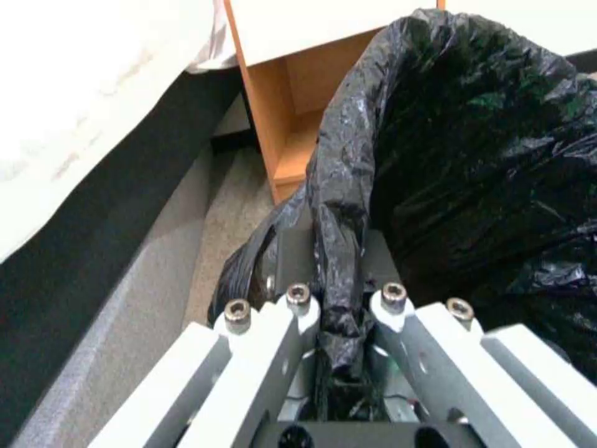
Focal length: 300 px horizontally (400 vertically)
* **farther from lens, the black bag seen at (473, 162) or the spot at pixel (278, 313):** black bag seen at (473, 162)
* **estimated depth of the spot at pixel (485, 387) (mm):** 64
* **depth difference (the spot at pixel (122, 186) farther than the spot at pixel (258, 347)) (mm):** 338
